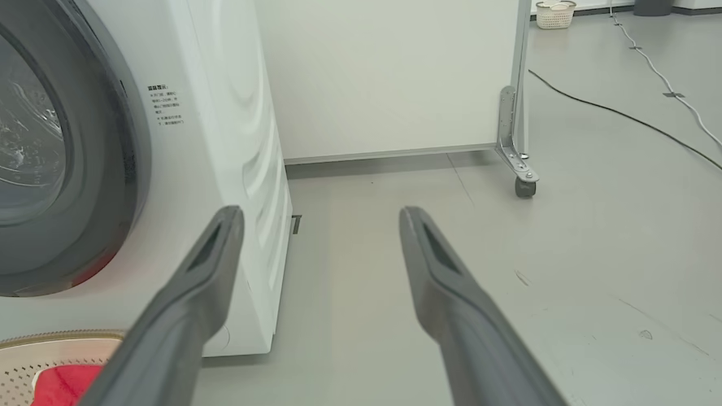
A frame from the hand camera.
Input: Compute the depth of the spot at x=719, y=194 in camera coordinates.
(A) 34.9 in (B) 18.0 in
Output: (A)
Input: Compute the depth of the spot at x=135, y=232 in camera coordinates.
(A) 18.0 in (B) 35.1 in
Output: (A)
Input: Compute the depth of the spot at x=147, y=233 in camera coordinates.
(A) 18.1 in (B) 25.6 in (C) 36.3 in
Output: (A)
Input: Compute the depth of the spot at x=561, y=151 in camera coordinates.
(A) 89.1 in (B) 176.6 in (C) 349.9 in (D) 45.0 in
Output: (D)
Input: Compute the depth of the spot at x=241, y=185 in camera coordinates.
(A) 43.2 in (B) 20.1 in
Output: (B)
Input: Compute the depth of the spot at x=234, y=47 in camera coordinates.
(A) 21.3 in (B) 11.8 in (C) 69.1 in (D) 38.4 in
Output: (A)
